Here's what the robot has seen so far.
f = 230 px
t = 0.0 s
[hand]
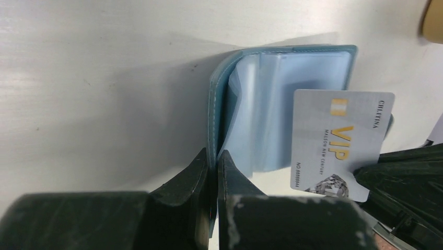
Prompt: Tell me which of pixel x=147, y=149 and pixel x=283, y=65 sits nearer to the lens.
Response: Pixel x=147, y=149

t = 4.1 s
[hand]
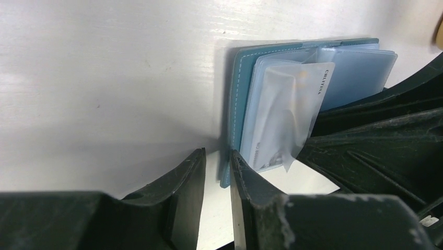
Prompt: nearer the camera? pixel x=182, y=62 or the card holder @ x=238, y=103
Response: Pixel x=182, y=62

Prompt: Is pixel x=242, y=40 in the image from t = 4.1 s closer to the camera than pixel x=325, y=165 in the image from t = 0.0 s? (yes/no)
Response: Yes

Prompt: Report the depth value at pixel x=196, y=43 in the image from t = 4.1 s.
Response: 0.113 meters

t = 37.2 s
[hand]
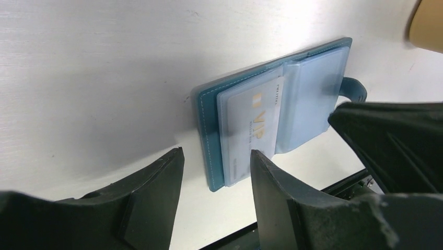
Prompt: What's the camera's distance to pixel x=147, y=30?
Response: 0.113 meters

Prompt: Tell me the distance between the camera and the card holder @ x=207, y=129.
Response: 0.161 meters

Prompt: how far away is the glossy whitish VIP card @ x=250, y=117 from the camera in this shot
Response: 0.170 meters

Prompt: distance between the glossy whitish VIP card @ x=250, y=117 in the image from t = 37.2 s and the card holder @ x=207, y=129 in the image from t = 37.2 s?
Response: 0.035 meters

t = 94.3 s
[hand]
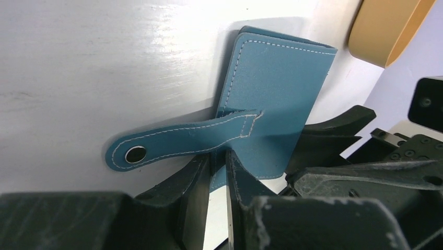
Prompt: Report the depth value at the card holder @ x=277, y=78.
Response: 0.125 meters

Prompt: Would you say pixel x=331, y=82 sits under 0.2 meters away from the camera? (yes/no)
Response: No

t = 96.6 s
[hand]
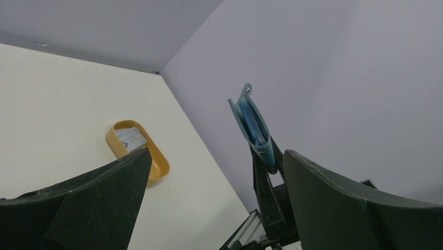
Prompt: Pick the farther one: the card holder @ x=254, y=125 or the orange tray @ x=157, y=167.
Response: The orange tray

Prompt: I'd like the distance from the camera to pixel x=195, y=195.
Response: 0.707 meters

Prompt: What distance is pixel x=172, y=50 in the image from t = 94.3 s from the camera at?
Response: 0.087 meters

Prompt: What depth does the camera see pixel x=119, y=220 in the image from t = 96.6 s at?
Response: 0.105 meters

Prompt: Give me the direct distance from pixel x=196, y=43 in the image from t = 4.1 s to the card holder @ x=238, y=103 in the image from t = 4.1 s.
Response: 0.045 meters

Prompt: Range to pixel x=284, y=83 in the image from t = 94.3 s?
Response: 0.129 meters

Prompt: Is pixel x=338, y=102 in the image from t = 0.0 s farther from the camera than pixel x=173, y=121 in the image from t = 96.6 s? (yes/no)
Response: No

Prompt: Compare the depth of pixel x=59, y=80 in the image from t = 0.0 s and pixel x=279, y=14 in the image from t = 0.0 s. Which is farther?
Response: Pixel x=279, y=14 in the image from t = 0.0 s

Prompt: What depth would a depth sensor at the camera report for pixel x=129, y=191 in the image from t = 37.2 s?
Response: 0.078 meters

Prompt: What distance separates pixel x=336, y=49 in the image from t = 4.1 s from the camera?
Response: 0.161 meters

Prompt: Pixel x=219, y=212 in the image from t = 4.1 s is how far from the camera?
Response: 0.198 meters

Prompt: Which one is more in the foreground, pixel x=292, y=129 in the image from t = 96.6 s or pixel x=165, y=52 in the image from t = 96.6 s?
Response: Pixel x=292, y=129 in the image from t = 96.6 s

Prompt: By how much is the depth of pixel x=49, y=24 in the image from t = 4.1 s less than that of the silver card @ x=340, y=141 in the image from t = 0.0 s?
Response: 0.071 meters

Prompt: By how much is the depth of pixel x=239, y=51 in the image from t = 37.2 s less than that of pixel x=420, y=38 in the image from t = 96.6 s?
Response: 0.506 meters

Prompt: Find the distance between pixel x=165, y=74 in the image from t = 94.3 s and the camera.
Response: 0.090 meters

